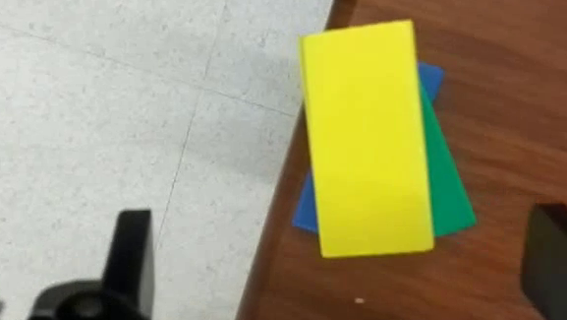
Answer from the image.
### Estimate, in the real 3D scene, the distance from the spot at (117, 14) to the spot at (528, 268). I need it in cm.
93.2 cm

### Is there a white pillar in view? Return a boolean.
false

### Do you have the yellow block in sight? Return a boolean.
true

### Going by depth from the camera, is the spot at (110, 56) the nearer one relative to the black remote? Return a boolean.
black remote not visible

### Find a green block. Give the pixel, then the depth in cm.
(447, 185), 20.1 cm

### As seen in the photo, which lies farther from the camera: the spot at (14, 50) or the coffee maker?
not found

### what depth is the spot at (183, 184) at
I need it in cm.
104.6 cm

